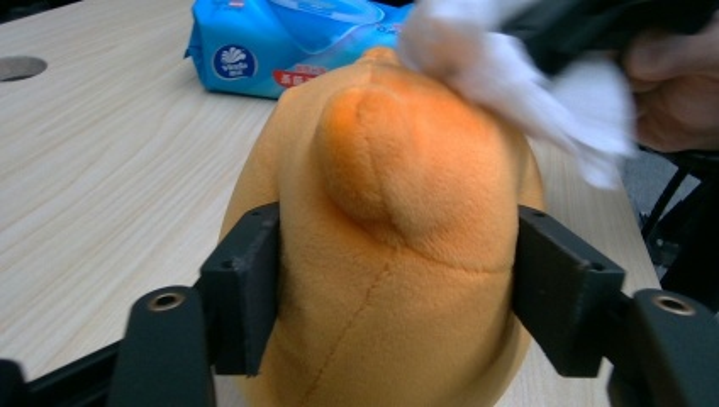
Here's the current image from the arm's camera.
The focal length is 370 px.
<question>Do you think the plush toy @ (399, 255) or the pack @ (290, 41) is closer to the camera? Reply in plain English.</question>
<answer>Between the plush toy @ (399, 255) and the pack @ (290, 41), the lens is nearest to the plush toy.</answer>
<question>From this vantage point, how far off is the spot at pixel (177, 131)? Reply in plain English.</question>
<answer>From the viewpoint of this photo, the spot at pixel (177, 131) is 277 millimetres away.</answer>
<question>Tell me the distance between the camera and the spot at pixel (367, 340). Reply in plain English.</question>
<answer>The estimated depth of the spot at pixel (367, 340) from the camera is 73 millimetres.</answer>
